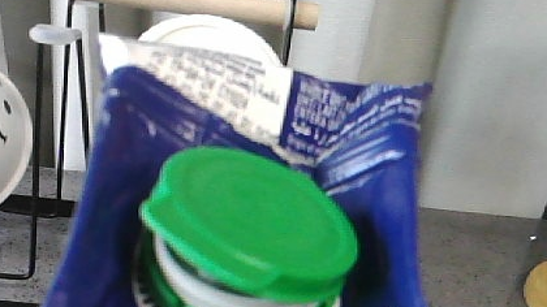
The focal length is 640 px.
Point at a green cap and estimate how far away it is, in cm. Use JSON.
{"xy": [242, 216], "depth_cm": 7.5}
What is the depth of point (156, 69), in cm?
8.8
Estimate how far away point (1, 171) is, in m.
0.307
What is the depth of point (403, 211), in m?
0.081
